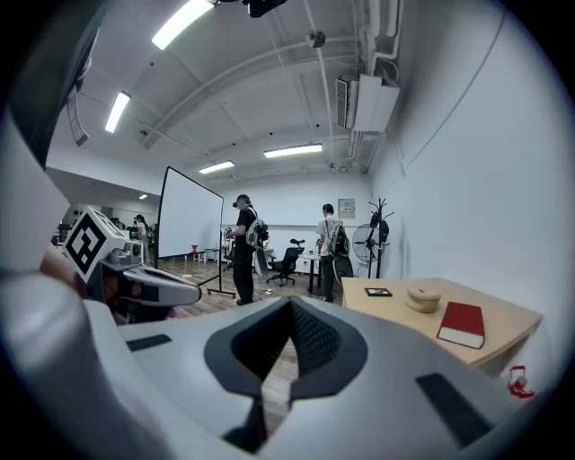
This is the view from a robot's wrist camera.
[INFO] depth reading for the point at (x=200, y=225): 163 cm
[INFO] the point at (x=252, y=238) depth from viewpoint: 170 cm
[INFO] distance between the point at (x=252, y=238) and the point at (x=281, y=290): 151 cm
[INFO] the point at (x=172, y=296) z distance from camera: 15 cm
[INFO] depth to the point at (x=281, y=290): 265 cm
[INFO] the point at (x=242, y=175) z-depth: 415 cm
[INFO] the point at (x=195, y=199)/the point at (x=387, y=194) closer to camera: The point at (x=195, y=199)
